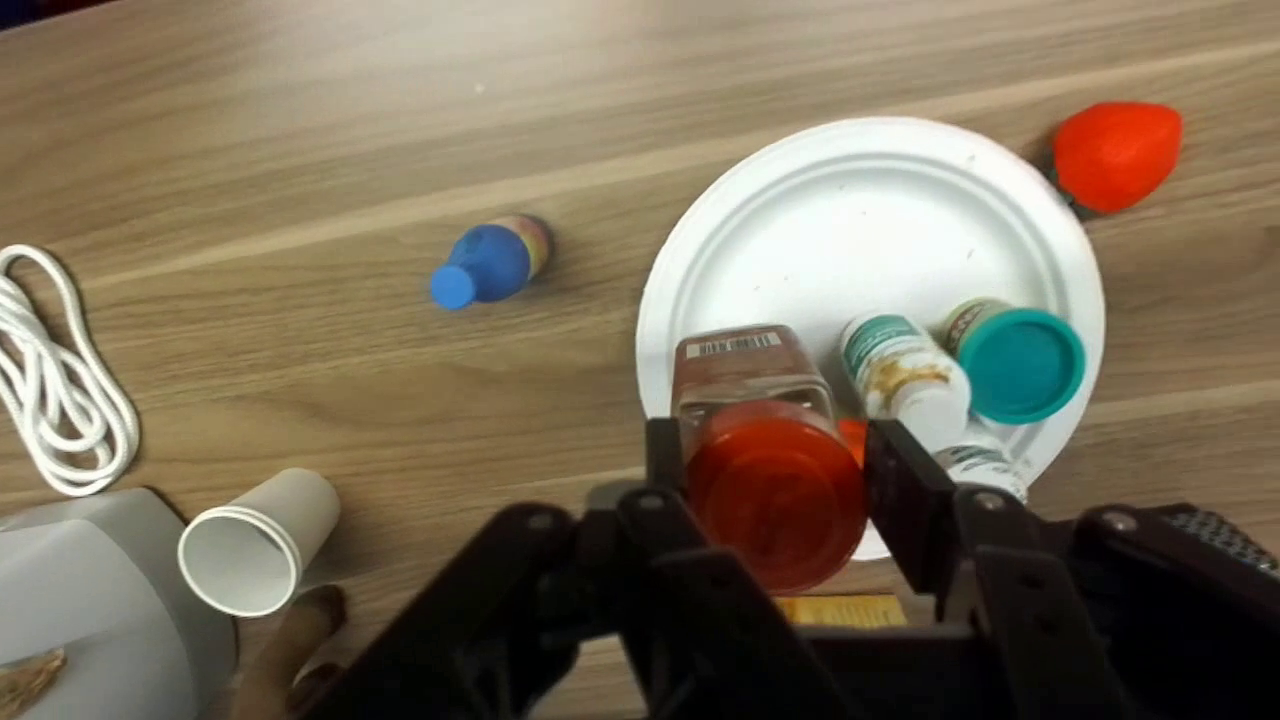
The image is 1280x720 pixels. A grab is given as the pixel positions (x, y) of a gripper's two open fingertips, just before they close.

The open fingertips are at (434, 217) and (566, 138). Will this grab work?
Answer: No

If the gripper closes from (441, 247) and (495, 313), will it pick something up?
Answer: Yes

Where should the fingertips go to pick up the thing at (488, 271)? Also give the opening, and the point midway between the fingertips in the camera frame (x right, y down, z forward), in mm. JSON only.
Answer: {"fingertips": [[464, 347], [504, 199]], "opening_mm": 65, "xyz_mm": [-65, -36, 298]}

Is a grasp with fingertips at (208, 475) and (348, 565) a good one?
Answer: Yes

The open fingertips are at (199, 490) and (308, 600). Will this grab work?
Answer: Yes

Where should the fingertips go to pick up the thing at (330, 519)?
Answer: [[211, 482], [325, 584]]

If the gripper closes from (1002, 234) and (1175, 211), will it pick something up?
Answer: No

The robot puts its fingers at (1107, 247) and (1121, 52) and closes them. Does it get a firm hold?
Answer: Yes

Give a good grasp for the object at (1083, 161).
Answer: [[1072, 231], [1114, 75]]

